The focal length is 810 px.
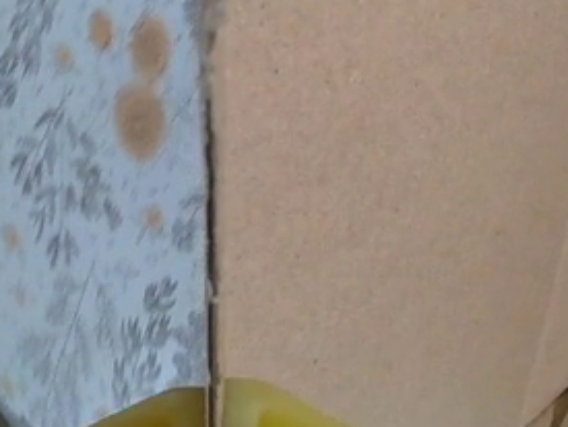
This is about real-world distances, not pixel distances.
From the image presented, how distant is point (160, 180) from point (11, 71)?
5.50 inches

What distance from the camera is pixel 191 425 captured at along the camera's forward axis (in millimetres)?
82

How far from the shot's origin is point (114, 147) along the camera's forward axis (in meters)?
0.437

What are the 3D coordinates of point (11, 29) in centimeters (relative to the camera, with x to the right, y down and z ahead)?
(-16.7, -11.2, 47.2)

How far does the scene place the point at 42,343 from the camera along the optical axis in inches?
20.67

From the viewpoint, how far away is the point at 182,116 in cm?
40.0

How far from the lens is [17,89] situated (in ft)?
1.582

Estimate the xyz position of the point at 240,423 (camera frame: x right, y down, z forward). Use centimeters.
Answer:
(-0.4, 2.1, 8.2)

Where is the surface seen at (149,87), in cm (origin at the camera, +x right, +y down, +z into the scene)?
(-7.0, -6.5, 41.0)

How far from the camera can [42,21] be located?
45.2 centimetres

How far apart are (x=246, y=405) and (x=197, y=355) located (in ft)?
1.164

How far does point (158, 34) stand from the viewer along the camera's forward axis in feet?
1.302

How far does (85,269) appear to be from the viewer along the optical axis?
47.8cm

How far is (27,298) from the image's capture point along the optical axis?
0.524 m
